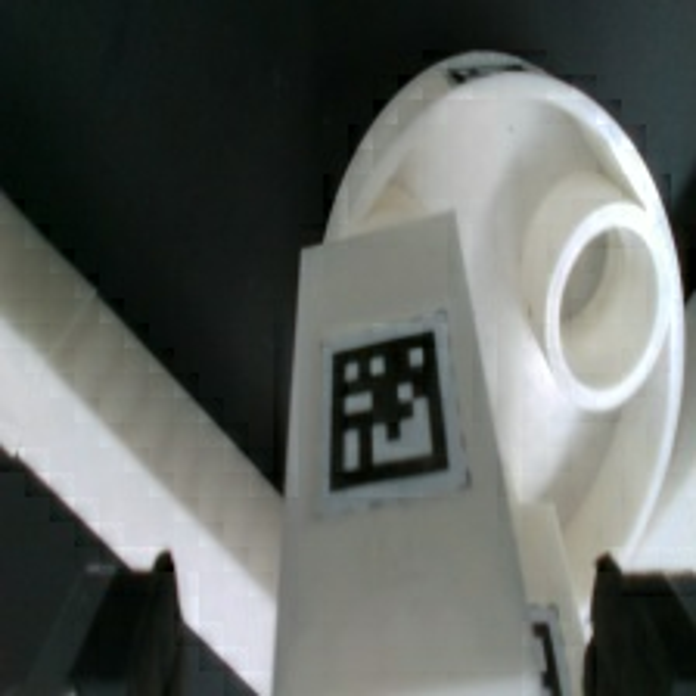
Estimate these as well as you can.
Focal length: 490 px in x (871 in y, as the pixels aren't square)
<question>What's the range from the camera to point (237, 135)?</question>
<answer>14.6 centimetres</answer>
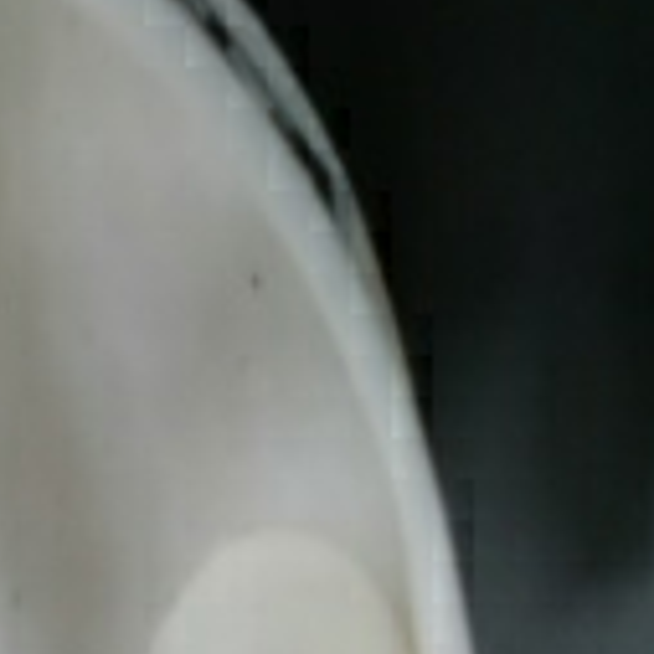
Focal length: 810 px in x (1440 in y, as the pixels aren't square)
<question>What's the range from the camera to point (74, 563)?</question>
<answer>8.6 centimetres</answer>
